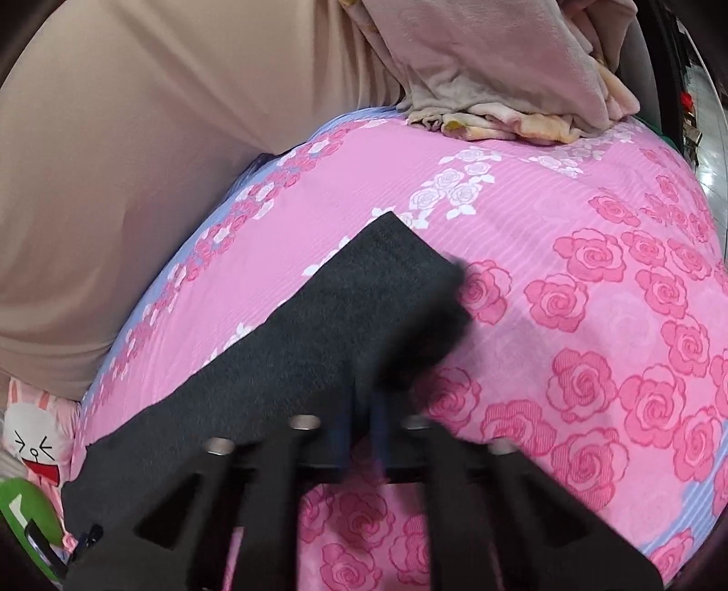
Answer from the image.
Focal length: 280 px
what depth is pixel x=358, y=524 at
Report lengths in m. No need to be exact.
Approx. 0.09 metres
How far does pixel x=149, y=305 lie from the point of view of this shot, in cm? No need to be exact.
Approx. 43 centimetres
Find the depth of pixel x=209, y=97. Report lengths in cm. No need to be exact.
Approx. 30 centimetres
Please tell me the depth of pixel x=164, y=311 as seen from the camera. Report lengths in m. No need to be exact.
Approx. 0.36 metres
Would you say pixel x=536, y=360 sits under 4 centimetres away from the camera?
No
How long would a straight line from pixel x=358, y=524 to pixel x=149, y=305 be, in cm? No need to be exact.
Approx. 53 centimetres
